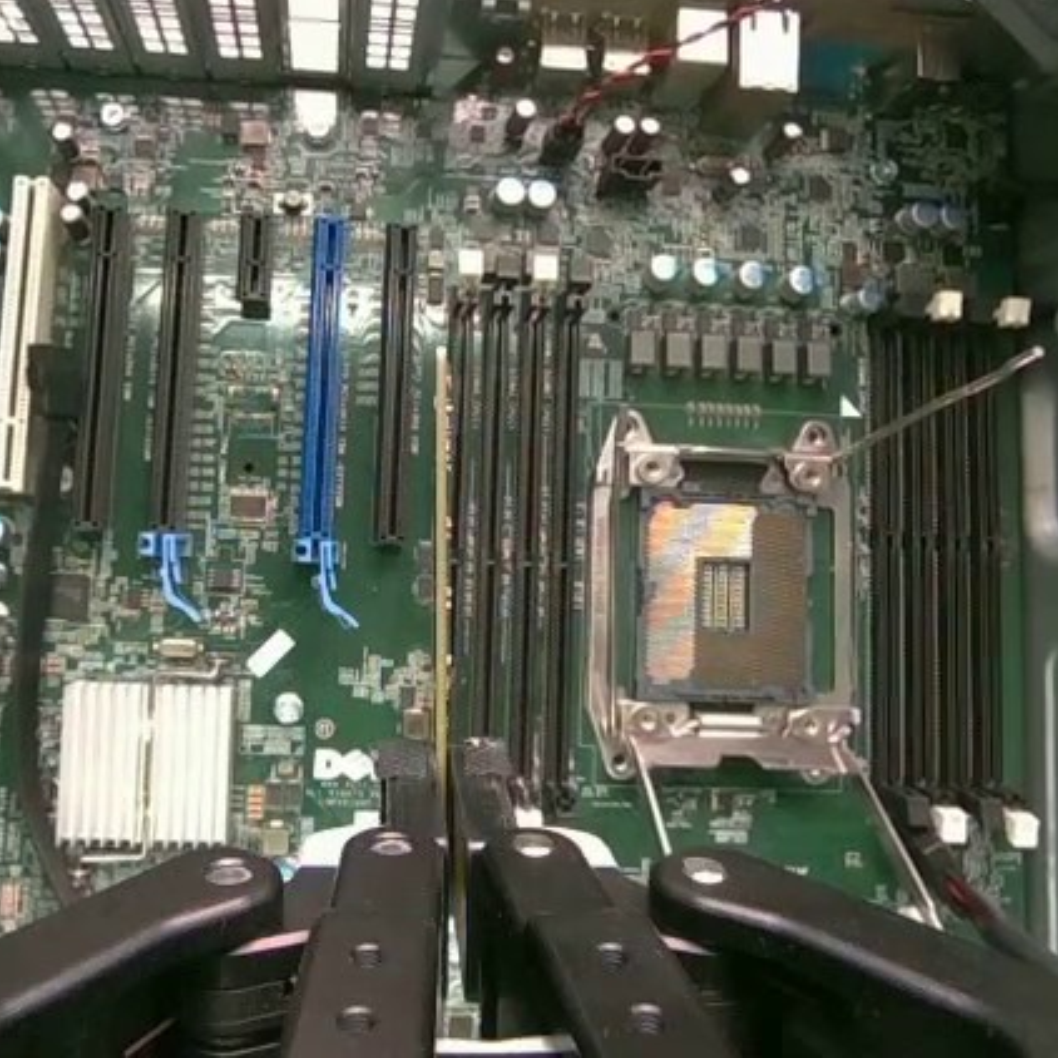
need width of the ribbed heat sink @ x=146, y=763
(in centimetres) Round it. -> ~4 centimetres
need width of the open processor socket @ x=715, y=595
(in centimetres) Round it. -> ~8 centimetres
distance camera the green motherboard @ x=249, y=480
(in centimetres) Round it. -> ~28 centimetres
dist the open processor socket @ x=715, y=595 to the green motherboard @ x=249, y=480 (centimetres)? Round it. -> ~14 centimetres
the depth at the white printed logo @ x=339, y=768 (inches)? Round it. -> ~11 inches
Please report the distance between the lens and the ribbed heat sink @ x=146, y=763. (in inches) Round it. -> ~10 inches
